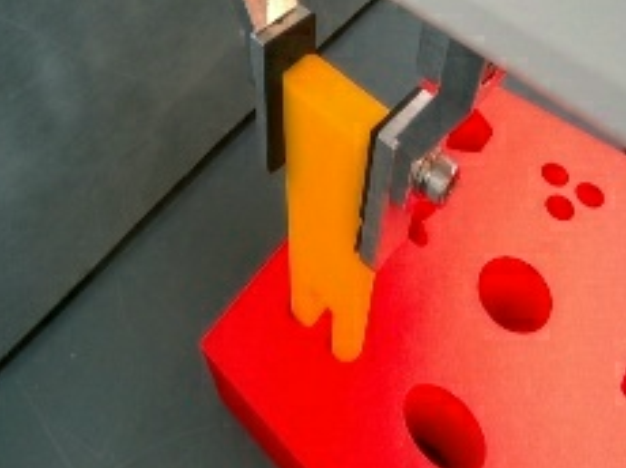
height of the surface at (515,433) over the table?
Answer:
around 4.9 cm
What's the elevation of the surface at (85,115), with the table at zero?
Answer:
around 6.0 cm
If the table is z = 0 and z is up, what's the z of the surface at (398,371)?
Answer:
around 4.9 cm
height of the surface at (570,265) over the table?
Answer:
around 4.9 cm
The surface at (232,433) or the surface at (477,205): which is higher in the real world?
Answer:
the surface at (477,205)
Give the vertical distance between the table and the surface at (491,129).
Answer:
around 4.7 cm
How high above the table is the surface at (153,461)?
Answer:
around 0.0 cm
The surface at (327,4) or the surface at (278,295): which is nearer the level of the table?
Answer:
the surface at (327,4)
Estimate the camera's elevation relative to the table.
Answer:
around 23.8 cm
